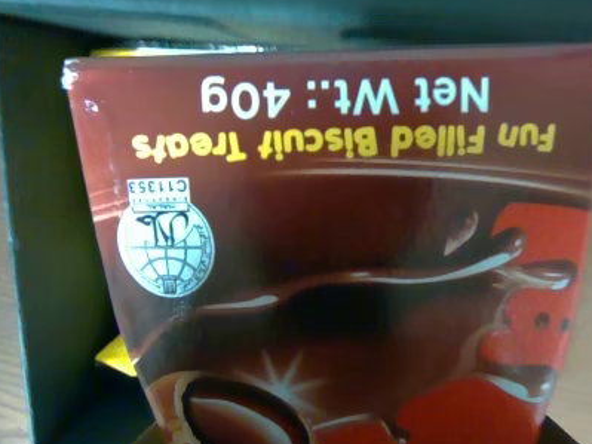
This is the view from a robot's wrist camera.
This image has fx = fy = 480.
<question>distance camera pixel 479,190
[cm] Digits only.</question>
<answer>5.0</answer>
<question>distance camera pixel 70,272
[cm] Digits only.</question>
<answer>22.6</answer>
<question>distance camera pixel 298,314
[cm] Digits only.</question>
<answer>5.6</answer>
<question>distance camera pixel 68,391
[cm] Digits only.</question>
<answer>23.0</answer>
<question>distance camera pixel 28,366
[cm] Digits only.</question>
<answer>20.9</answer>
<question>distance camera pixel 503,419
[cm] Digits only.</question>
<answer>5.7</answer>
